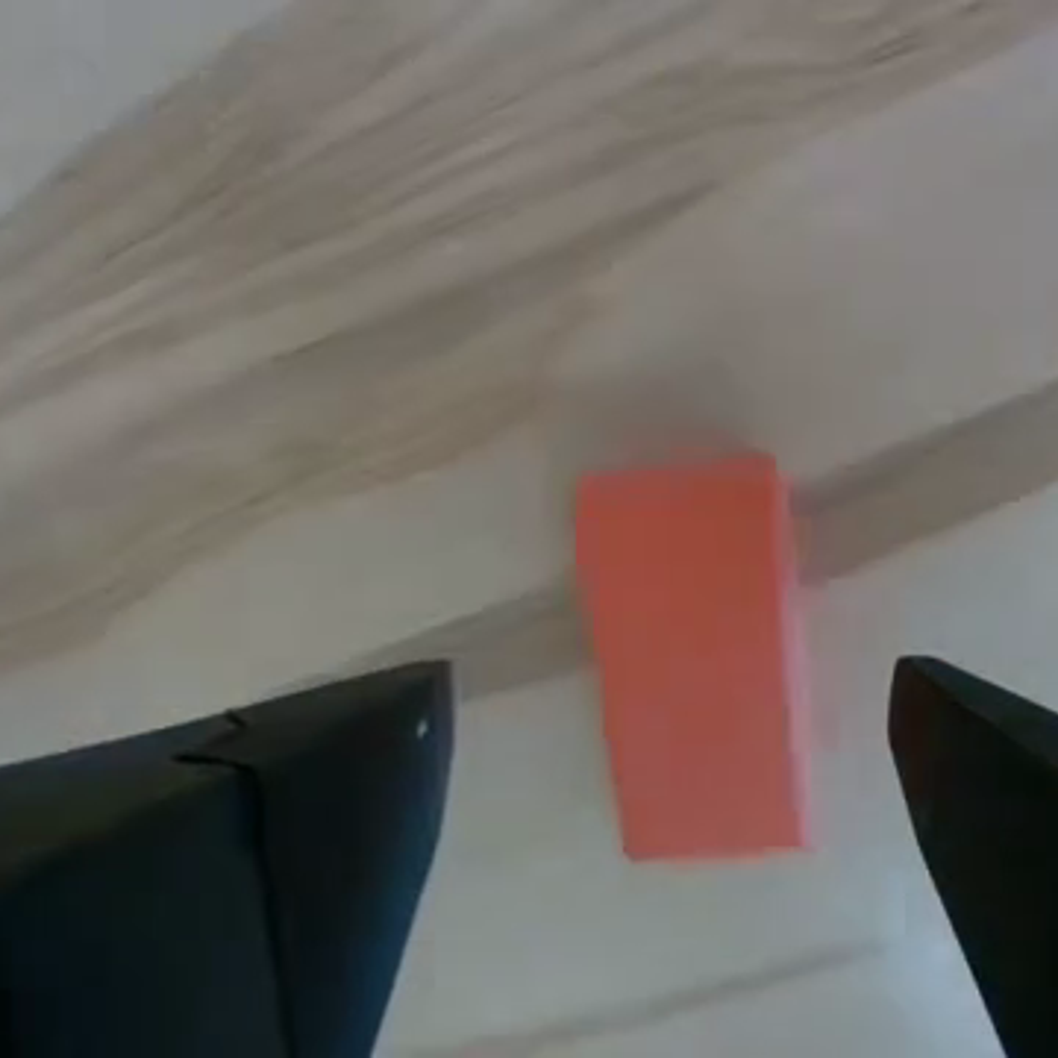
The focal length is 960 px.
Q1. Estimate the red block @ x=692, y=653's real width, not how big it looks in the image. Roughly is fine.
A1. 3 centimeters

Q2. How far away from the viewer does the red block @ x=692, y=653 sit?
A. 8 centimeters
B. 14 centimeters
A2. B. 14 centimeters

